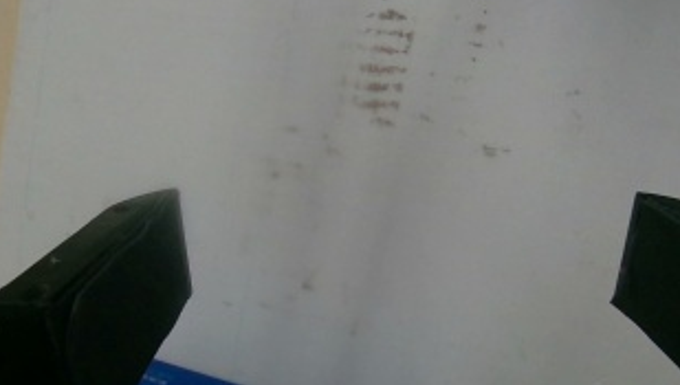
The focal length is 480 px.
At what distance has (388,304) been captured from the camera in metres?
0.303

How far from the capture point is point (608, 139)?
0.275 m

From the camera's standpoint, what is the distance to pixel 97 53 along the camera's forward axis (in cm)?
33.5

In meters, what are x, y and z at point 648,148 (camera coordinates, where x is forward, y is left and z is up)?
(0.271, -0.180, 0.026)

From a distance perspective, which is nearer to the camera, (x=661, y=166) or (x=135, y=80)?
(x=661, y=166)

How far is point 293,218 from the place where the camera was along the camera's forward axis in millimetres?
313

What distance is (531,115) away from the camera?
0.283 m

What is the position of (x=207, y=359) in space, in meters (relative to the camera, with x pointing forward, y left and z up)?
(0.328, 0.090, -0.114)

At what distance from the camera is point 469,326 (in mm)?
294

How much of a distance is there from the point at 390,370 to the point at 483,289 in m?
0.079

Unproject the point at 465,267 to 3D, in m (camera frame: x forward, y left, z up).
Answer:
(0.294, -0.078, -0.046)

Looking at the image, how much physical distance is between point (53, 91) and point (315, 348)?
25.7cm

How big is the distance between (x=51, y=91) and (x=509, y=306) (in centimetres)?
34.4

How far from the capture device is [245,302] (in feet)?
1.055

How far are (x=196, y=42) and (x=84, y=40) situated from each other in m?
0.084

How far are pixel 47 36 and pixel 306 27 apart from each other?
18.9cm

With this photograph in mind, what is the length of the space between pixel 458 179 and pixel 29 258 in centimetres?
31.0

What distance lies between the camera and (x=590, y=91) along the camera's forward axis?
0.905ft

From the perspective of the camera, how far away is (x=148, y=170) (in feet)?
1.087
